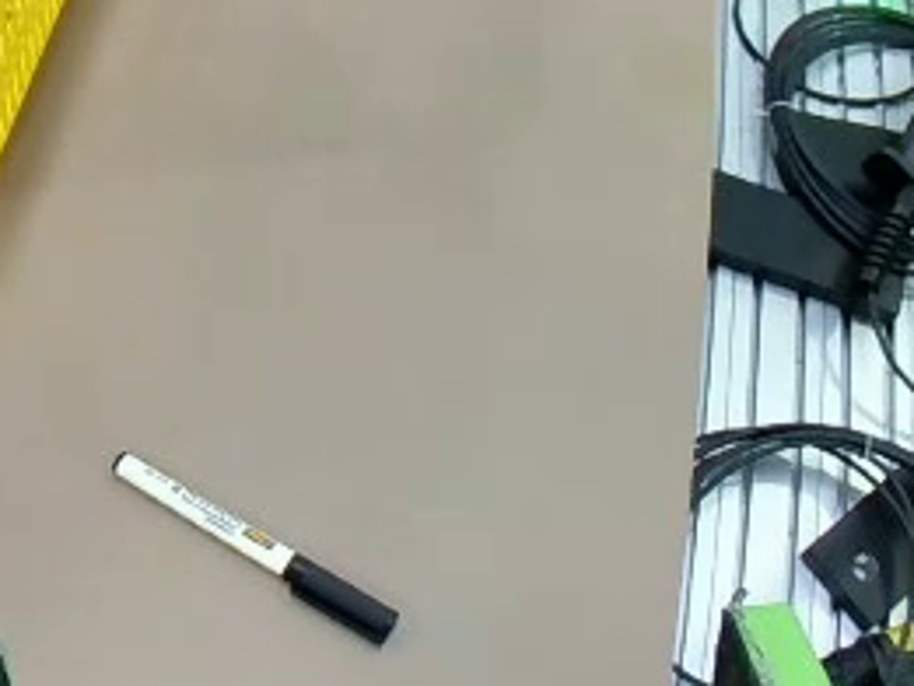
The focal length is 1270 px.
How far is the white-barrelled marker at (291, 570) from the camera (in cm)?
53.9
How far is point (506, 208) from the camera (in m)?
0.609
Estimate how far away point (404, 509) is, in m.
0.531
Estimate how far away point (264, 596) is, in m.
0.511
